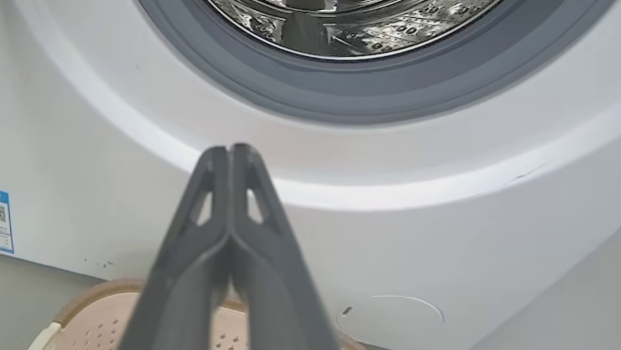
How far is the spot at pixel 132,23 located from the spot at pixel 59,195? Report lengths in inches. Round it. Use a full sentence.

The actual distance between the spot at pixel 132,23 and the spot at pixel 59,195 is close to 8 in.

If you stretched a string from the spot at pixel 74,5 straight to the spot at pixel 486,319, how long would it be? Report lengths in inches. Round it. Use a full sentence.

In the real scene, the spot at pixel 74,5 and the spot at pixel 486,319 are separated by 20 in, point to point.

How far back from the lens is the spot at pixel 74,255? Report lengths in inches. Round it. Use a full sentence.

Seen from the camera, the spot at pixel 74,255 lies at a depth of 20 in.

